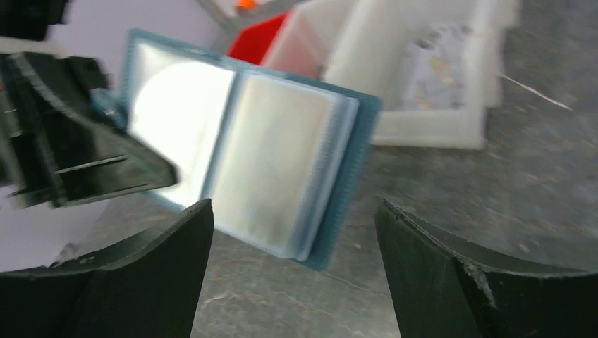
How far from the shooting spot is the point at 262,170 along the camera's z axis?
16.9cm

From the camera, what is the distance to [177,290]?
0.103m

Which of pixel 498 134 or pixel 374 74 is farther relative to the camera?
pixel 374 74

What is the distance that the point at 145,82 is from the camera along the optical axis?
0.599 feet

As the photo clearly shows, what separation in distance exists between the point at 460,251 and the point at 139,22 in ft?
2.933

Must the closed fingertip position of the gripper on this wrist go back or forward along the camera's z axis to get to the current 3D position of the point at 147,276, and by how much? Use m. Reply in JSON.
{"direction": "back", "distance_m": 0.067}

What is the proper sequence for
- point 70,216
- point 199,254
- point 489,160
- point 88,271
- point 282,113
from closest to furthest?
point 88,271, point 199,254, point 282,113, point 489,160, point 70,216

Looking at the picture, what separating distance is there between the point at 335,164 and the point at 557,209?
15.3 cm

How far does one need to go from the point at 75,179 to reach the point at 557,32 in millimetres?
388

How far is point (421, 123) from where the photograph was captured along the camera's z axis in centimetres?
23.9

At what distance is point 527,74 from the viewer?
0.250 metres

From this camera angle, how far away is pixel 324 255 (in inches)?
6.63

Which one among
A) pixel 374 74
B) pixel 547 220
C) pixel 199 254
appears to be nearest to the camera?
pixel 199 254

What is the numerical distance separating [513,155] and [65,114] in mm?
315

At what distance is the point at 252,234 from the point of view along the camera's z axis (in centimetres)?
17.2

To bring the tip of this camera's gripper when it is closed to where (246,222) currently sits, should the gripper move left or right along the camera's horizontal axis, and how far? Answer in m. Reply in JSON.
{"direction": "left", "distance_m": 0.027}

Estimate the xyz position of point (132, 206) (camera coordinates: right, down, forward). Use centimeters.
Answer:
(-32.0, 7.1, 58.9)

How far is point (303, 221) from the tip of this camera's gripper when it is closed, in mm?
18

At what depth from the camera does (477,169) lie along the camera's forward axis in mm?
235

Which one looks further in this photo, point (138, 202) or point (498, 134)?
point (138, 202)

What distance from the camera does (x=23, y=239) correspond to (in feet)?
2.173

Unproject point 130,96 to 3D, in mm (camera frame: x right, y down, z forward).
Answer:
(-104, -45, 188)

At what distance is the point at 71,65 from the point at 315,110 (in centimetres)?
17.7

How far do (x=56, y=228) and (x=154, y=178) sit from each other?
2.312ft

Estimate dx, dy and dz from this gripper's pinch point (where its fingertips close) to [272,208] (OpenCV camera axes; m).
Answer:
(-0.012, 0.004, 0.018)

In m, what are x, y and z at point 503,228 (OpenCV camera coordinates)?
(0.140, 0.040, 0.205)

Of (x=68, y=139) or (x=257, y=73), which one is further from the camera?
(x=68, y=139)
